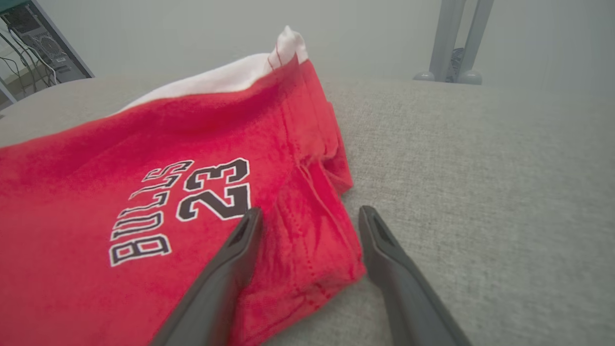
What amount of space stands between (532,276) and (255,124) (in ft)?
0.455

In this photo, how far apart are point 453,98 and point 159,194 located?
0.194m

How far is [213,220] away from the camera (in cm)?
10.1

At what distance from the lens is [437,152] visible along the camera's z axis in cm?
13.0

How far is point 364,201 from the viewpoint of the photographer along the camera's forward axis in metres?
0.111

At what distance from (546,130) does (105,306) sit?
229 mm

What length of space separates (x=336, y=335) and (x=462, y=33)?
19.36 inches

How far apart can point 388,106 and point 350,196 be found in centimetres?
8.9

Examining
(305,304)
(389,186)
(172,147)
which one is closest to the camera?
(305,304)

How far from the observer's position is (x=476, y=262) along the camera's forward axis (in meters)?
0.084

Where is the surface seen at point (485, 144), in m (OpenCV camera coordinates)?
(0.097, -0.016, 0.130)

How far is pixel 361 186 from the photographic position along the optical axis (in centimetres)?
11.9

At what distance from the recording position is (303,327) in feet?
0.250

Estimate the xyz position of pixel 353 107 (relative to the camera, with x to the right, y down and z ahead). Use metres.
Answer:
(0.033, -0.047, 0.177)

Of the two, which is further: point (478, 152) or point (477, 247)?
point (478, 152)

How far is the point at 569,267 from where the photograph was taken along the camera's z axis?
0.257 feet

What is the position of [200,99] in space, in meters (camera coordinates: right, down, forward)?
(-0.057, -0.039, 0.130)

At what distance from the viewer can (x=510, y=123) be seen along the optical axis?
0.142 m

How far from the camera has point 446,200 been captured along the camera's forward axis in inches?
4.17

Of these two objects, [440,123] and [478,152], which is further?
[440,123]

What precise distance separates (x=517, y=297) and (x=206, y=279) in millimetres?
101

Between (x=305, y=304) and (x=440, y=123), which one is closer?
(x=305, y=304)

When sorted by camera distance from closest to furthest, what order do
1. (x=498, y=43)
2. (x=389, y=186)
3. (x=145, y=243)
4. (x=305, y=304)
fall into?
1. (x=305, y=304)
2. (x=145, y=243)
3. (x=389, y=186)
4. (x=498, y=43)
